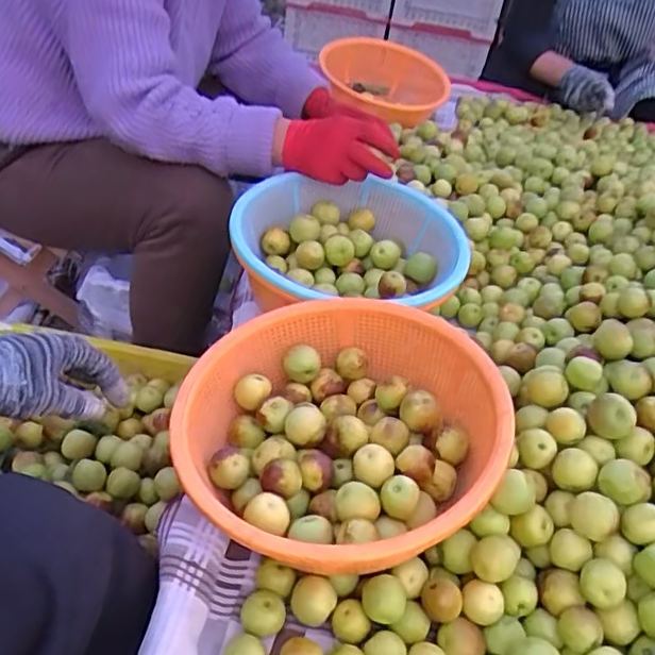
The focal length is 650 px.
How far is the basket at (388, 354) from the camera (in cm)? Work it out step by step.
Opposite edges: (168, 428), (516, 428)
True span ≈ 29.5 cm
Span in pixels = 516 - 168 = 348 px
Depth = focal length × true span / span in pixels = 650 × 29.5 / 348 = 55.1 cm
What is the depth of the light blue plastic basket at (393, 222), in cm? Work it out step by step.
Opposite edges: (230, 241), (470, 241)
True span ≈ 28.5 cm
Span in pixels = 470 - 230 = 240 px
Depth = focal length × true span / span in pixels = 650 × 28.5 / 240 = 77.2 cm
